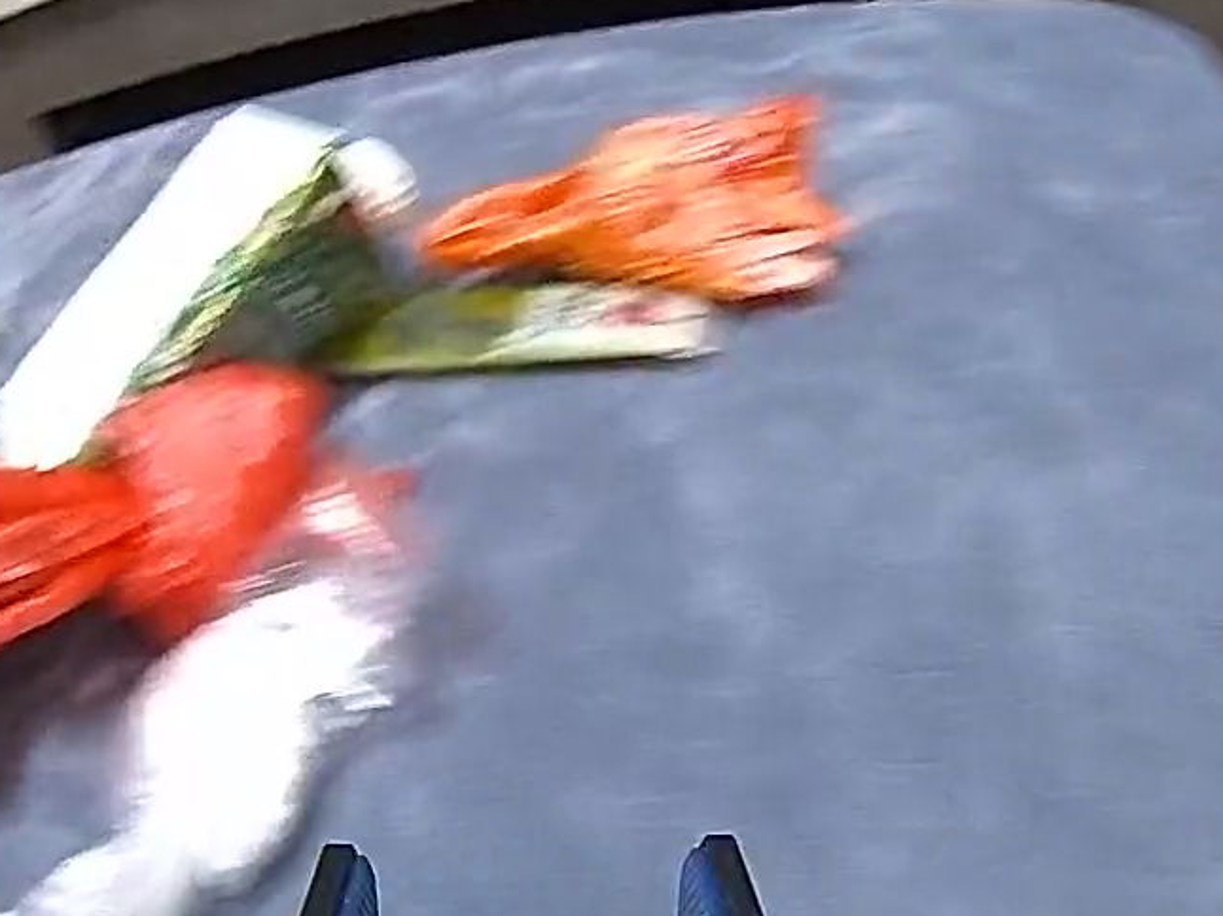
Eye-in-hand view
[request] Sorting the white-green packet at x=218, y=250 and the orange wrapper by pixel x in ascending order, which comes first, the white-green packet at x=218, y=250 or the orange wrapper?
a: the orange wrapper
b: the white-green packet
[reply] b
[request] A gripper sweeps horizontally across the image from the left edge to the right edge. Which does it pass first, the white-green packet at x=218, y=250 or the orange wrapper?
a: the orange wrapper
b: the white-green packet
[reply] b
[request] If the camera swivels sideways, in which direction, right or left, is the red crumpled bag at x=142, y=506 lost before it is ever centred?
a: right
b: left
[reply] a
